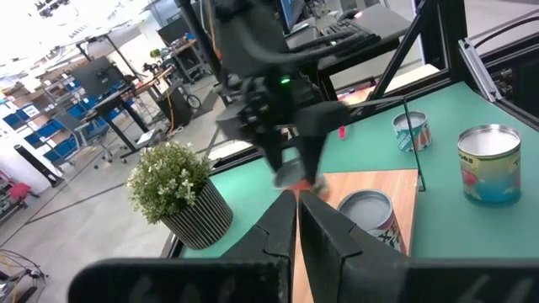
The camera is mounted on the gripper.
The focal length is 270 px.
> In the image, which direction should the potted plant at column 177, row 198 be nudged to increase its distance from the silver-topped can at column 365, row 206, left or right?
left
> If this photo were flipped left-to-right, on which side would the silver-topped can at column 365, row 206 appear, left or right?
left
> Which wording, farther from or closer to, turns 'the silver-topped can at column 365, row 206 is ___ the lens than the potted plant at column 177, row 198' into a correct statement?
closer to
